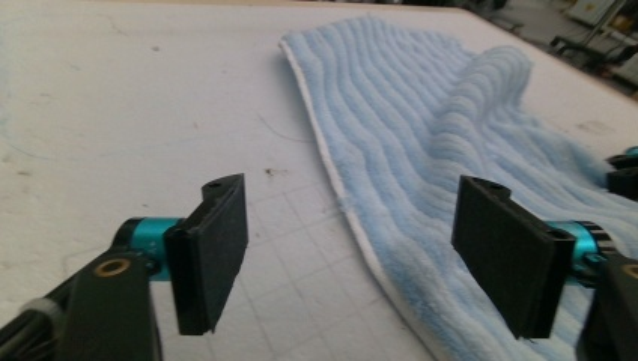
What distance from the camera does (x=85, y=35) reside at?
248 mm

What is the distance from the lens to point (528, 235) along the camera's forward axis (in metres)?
0.072

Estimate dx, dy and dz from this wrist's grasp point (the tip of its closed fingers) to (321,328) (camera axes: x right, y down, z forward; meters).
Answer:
(-0.009, 0.053, 0.019)

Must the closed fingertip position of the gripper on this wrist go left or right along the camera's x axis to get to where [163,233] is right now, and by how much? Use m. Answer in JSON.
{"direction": "left", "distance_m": 0.044}

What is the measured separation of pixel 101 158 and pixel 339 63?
0.192 m

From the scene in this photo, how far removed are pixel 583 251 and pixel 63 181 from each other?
0.648ft

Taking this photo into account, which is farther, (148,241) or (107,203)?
(107,203)

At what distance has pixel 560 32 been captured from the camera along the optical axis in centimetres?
317.4

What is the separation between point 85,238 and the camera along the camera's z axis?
136mm

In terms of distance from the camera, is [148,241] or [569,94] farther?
[569,94]

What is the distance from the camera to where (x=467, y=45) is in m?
0.432

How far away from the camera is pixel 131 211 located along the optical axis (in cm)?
15.0

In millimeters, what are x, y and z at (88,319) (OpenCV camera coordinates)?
(-35, 21, 50)

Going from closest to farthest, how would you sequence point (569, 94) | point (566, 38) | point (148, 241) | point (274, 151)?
point (148, 241), point (274, 151), point (569, 94), point (566, 38)

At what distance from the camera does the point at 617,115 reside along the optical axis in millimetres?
377

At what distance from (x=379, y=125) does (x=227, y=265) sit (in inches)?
7.34

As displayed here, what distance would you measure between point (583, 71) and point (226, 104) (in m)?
3.407

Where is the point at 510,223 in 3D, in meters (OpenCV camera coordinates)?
(0.046, 0.010, 0.078)

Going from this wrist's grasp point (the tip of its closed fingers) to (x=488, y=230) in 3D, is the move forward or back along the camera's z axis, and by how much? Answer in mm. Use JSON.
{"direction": "back", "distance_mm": 26}

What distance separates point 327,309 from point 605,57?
143.63 inches

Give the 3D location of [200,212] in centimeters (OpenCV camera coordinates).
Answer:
(-2.8, 0.8, 7.8)

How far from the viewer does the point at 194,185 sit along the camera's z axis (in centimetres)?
16.9

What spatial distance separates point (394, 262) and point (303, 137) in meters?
0.101

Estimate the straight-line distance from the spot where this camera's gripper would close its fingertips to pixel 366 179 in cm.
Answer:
9.0

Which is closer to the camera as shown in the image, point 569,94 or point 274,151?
point 274,151

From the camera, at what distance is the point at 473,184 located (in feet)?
0.316

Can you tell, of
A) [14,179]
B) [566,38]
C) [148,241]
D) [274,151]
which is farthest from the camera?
[566,38]
